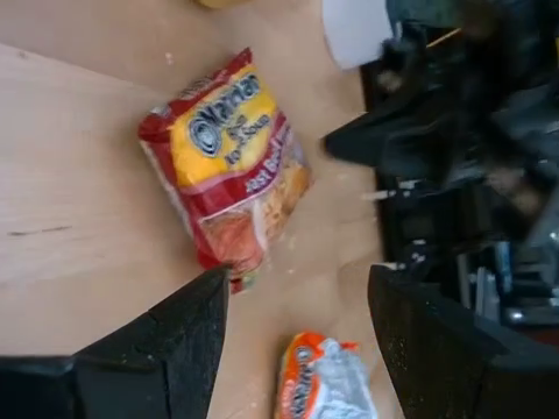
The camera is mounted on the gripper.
Depth to point (503, 185), please. -> ~214 mm
Point (386, 114) is how far from the camera? -> ~240 mm
Tell me the distance from the viewpoint to point (373, 302). -> ~103 mm
the camera and point (239, 345) less than 200 mm apart? -> No
depth of point (150, 194) -> ~198 mm
At what distance from the camera does point (452, 99) appear? -> ~226 mm
distance camera point (516, 235) -> ~209 mm
